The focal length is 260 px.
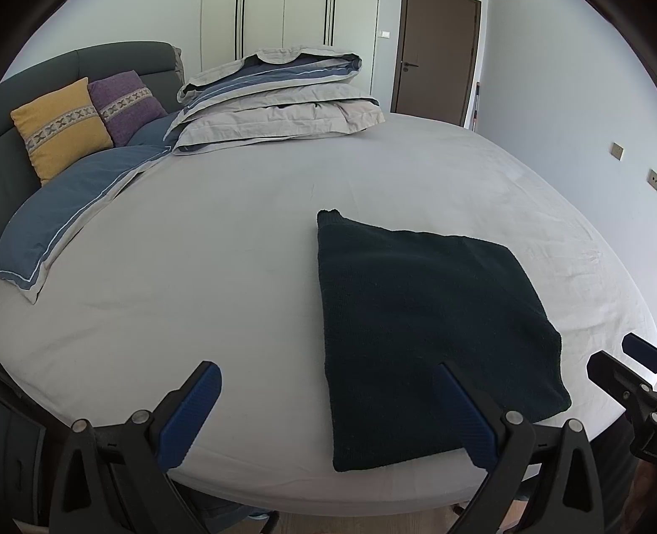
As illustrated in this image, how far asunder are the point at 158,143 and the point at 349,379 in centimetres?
103.2

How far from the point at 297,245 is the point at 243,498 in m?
0.30

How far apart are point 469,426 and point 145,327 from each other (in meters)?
0.30

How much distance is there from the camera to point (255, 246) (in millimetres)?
341

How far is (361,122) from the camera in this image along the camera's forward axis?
739mm

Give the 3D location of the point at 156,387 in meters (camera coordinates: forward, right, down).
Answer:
(0.182, -0.161, 0.109)

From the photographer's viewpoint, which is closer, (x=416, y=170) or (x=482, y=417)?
(x=482, y=417)

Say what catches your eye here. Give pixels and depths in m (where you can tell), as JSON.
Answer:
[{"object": "dark green knitted garment", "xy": [427, 324], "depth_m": 0.204}, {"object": "folded grey-blue duvet", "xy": [279, 105], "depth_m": 0.719}, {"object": "blue pillow", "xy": [61, 223]}]

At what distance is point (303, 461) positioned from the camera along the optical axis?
6.04 inches

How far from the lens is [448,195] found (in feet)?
1.66

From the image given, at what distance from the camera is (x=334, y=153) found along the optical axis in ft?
2.13

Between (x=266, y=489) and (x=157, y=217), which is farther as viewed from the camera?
(x=157, y=217)

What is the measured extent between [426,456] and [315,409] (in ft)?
0.34

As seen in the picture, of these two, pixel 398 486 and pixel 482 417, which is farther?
pixel 398 486

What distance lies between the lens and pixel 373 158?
25.10 inches

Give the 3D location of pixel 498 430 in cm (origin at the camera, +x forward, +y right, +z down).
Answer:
(5.5, 5.3, 4.9)

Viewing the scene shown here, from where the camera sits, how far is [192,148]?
0.69 m

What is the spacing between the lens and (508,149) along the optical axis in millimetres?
1812
